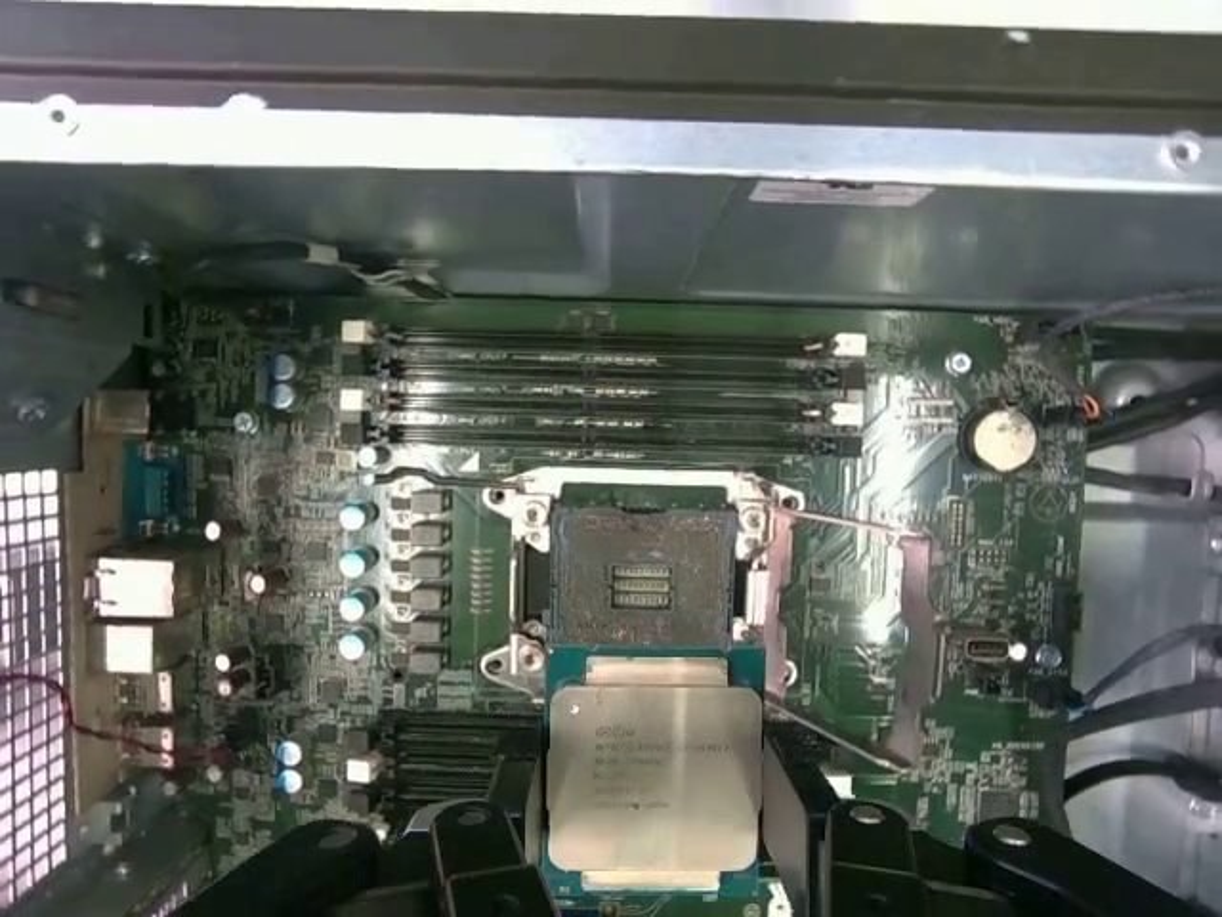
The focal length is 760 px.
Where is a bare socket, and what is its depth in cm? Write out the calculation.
Pixel: (640, 583)
Opposite edges: (510, 583), (783, 589)
Span in pixels = sqrt((783 - 510)^2 + (589 - 583)^2) = 273 px
Actual span: about 8.7 cm
Distance = focal length * actual span / span in pixels = 760 * 8.7 / 273 = 24.2 cm
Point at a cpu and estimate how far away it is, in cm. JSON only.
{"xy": [653, 774], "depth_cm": 14.6}
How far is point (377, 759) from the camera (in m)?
0.234
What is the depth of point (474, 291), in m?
0.243
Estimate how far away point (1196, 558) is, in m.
0.259
